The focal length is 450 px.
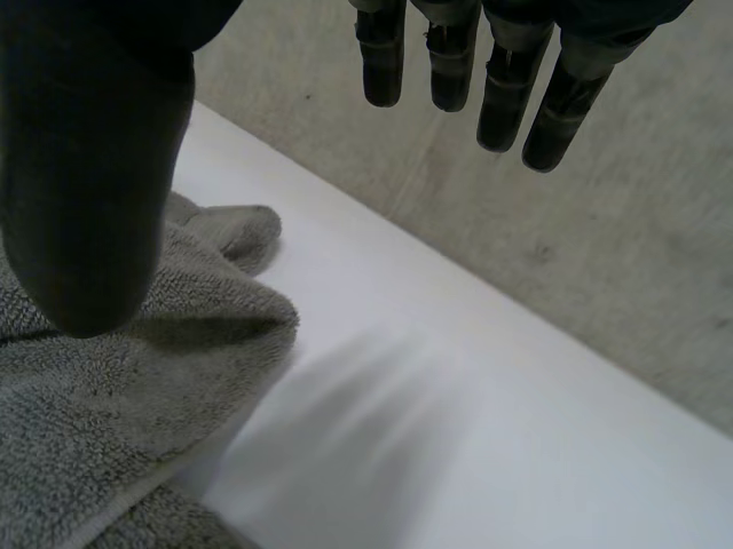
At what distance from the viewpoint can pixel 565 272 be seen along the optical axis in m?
0.56

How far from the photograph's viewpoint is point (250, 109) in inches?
30.06

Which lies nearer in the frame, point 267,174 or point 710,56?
point 710,56

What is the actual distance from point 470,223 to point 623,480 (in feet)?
1.15

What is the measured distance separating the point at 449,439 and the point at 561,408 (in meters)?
0.15

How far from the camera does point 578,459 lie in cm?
36.4

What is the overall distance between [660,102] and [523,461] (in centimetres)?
41.3

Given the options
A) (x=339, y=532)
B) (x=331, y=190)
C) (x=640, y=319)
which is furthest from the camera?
(x=331, y=190)

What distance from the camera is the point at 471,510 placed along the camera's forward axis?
284 millimetres

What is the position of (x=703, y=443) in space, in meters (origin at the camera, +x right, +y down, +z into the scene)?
(0.362, 0.183, 0.474)

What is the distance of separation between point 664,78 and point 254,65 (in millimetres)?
583

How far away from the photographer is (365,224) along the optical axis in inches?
24.08

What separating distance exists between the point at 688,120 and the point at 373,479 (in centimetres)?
49.1

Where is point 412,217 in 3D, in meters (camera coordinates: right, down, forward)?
(0.073, -0.076, 0.652)

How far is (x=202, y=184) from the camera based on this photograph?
497 mm

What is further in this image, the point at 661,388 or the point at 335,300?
the point at 661,388

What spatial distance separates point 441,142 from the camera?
0.61 m

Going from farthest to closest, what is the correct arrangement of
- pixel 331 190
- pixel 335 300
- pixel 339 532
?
pixel 331 190 → pixel 335 300 → pixel 339 532

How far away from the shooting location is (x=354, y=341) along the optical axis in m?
0.37

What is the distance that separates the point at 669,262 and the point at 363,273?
349mm

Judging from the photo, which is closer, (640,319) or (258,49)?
(640,319)

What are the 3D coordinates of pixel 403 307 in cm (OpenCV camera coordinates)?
(4.1, 3.6, 45.0)

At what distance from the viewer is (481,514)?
285 millimetres
